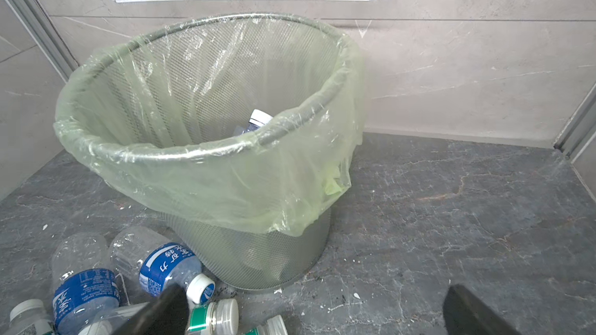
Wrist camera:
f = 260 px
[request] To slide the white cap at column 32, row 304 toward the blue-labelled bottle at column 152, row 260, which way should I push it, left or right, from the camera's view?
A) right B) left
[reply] A
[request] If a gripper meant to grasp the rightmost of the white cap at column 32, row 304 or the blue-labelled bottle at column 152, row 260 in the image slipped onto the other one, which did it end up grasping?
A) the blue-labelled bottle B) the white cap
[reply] B
